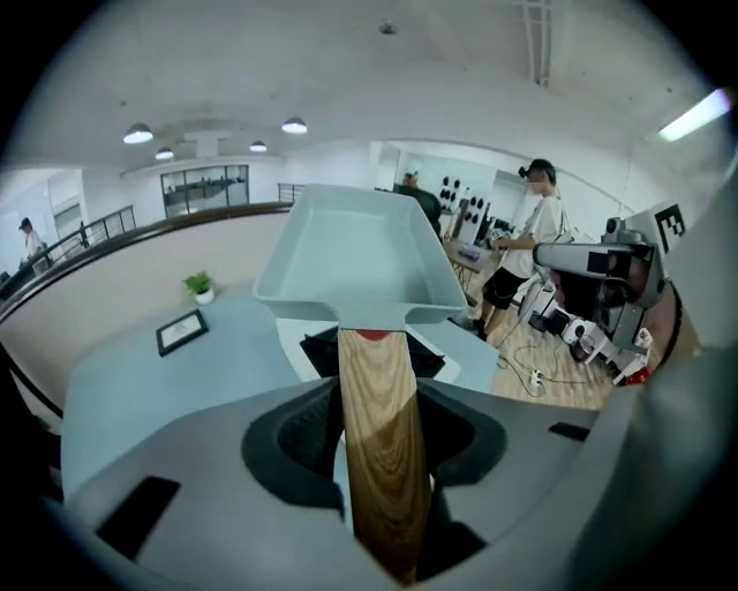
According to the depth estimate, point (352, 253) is 15.7 centimeters from the camera.
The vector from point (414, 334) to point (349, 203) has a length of 31.9 centimeters.
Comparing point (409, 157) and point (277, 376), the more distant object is point (409, 157).
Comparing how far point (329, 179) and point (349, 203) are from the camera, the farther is point (329, 179).
